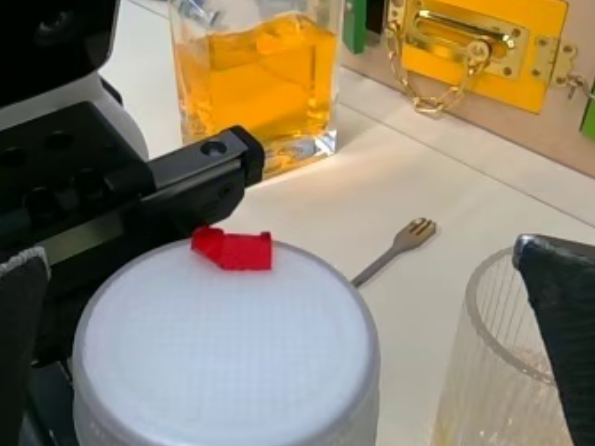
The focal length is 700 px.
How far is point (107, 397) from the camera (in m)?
0.090
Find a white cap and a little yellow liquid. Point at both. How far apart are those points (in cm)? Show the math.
White cap: at (225, 386), depth ≈ 9.0 cm
Little yellow liquid: at (261, 78), depth ≈ 39.9 cm
Difference across the image ≈ 10.3 cm
Depth difference = 39.9 - 9.0 = 30.9 cm
Total distance = √(difference across the image² + depth difference²) = √(10.3² + 30.9²) = 32.6 cm
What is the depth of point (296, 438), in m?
0.084
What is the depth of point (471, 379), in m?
0.229
